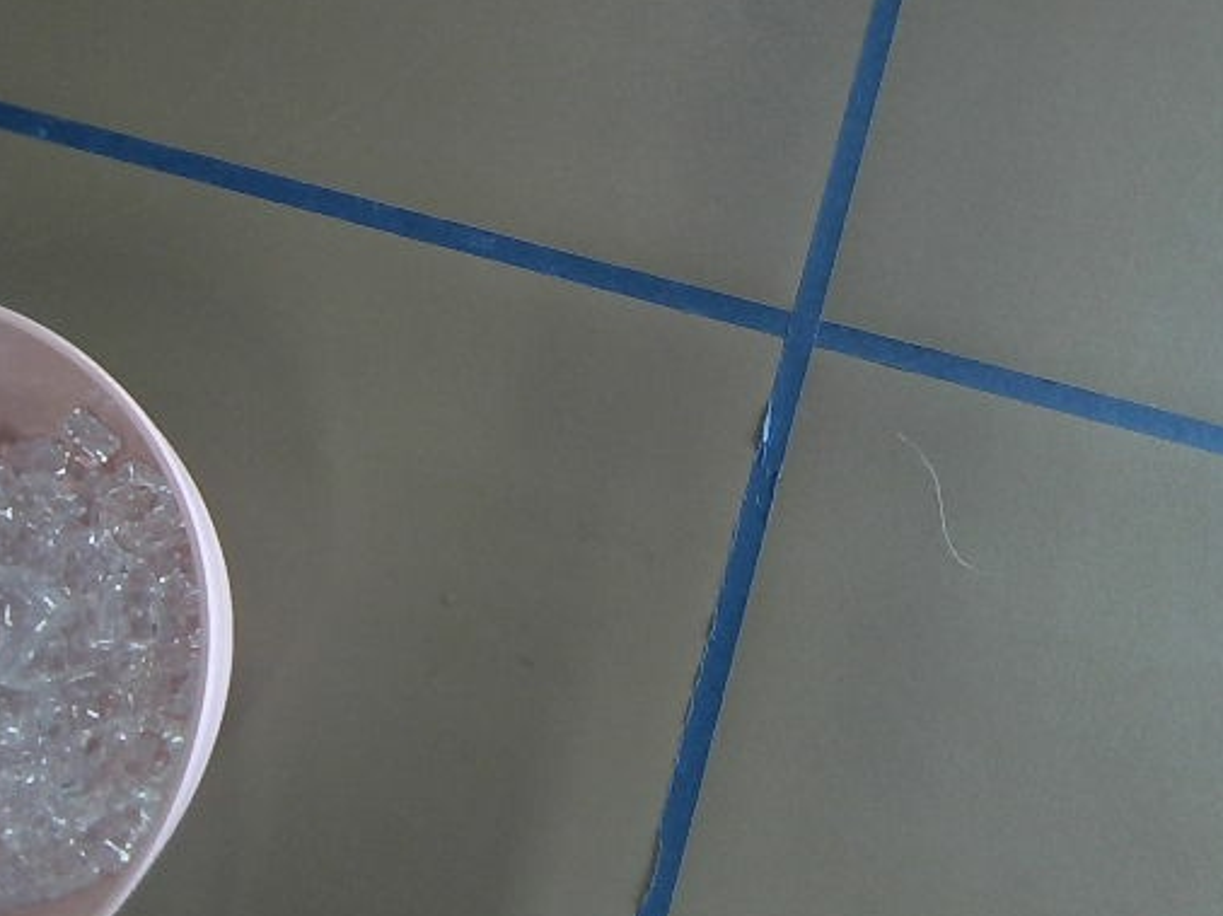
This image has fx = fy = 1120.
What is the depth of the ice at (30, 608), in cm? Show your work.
Real size ≈ 14.0 cm
Opposite edges: (30, 438), (30, 902)
Size in the image = 902 - 438 = 464 px
Distance from the camera = focal length · real size / size in the image = 1120 · 14.0 / 464 = 33.8 cm
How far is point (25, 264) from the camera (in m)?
0.40
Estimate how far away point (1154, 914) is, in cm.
36.9
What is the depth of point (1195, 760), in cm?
37.8
